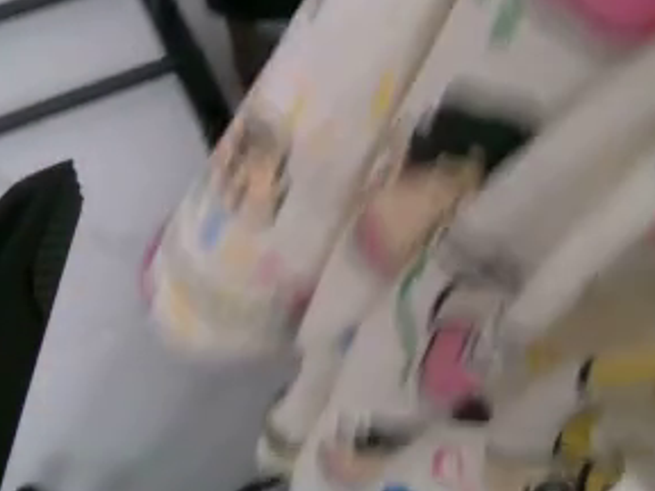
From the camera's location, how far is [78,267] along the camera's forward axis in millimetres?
748

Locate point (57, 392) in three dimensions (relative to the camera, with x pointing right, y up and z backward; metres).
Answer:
(-0.258, -0.141, -0.709)

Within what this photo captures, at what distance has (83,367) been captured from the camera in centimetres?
72.0

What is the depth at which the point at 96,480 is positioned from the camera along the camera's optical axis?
0.685 meters

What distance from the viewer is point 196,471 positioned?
70.0cm

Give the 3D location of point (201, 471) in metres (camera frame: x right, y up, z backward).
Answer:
(-0.118, -0.211, -0.700)

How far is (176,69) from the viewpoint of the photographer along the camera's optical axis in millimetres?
832

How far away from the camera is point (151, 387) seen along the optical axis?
2.367 feet

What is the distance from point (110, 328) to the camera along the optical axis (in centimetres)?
73.6

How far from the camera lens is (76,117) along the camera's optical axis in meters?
0.807

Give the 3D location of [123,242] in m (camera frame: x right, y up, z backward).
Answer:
(-0.212, 0.004, -0.767)

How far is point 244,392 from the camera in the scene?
732 mm
